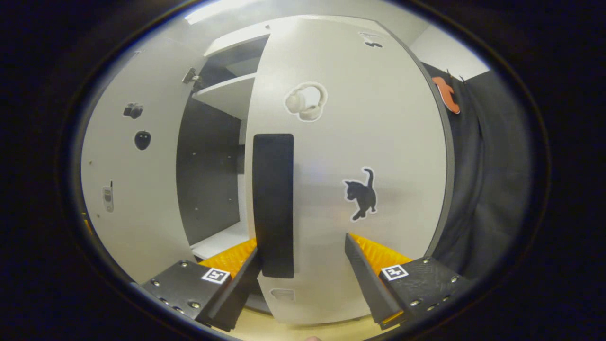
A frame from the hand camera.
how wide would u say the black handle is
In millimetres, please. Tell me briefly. Maybe 31 millimetres.
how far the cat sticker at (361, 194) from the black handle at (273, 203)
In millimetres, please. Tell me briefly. About 85 millimetres, straight-line.
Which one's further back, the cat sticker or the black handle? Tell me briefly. Looks like the cat sticker.
